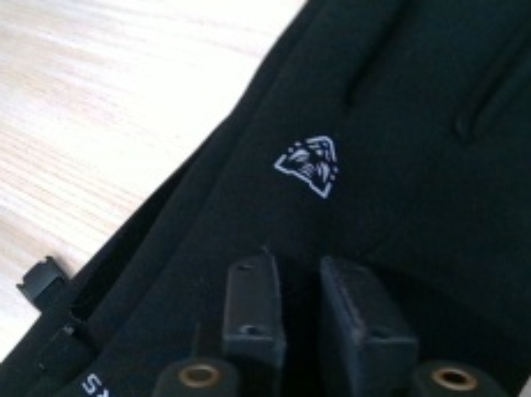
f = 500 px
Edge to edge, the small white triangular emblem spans 1 centimeter.
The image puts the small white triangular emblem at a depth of 11 centimeters.
